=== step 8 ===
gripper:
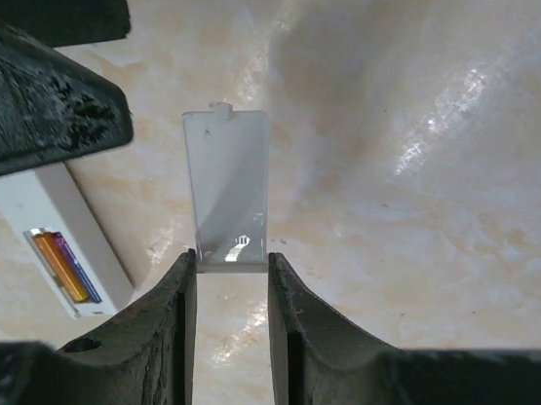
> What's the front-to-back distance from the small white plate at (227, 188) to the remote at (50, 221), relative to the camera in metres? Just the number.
0.069
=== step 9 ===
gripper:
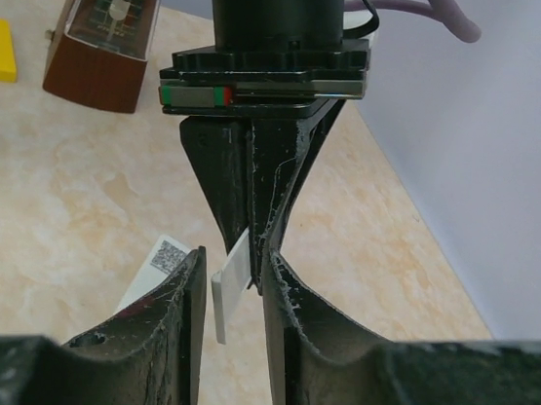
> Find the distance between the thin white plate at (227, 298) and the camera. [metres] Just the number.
0.155
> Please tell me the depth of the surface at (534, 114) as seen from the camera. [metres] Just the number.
0.559
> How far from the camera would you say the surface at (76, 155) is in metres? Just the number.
0.378
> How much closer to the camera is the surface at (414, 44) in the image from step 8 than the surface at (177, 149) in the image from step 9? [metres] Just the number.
0.309
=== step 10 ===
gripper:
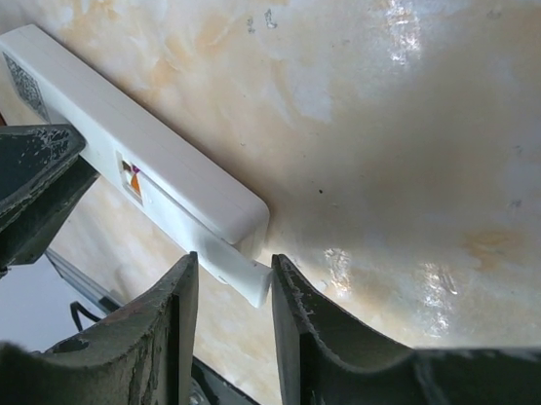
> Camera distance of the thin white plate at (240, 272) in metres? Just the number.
0.138
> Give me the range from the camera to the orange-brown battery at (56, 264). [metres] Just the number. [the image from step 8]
0.213
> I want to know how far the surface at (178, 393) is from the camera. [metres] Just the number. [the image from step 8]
0.087
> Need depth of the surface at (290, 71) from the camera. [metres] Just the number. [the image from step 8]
0.158
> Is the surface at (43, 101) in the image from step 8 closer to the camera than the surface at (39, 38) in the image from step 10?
yep
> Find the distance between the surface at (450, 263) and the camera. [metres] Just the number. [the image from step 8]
0.187
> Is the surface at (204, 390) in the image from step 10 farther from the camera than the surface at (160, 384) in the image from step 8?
yep
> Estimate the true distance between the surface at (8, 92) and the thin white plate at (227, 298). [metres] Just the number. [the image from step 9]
0.345
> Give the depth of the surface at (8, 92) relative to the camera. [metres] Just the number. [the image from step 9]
0.374
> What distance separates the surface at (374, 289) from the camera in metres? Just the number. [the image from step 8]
0.202
